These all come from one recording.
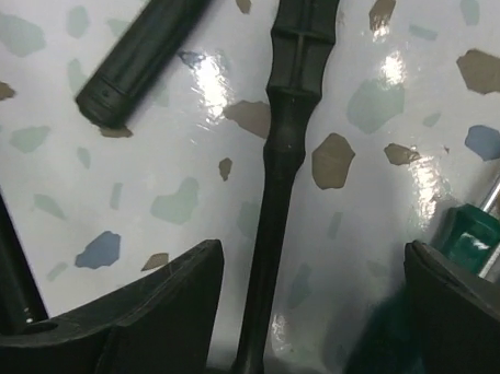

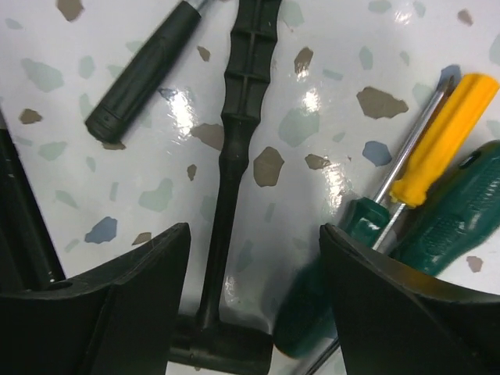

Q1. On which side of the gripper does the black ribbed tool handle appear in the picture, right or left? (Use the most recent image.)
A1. Left

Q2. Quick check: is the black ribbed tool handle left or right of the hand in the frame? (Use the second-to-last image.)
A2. Left

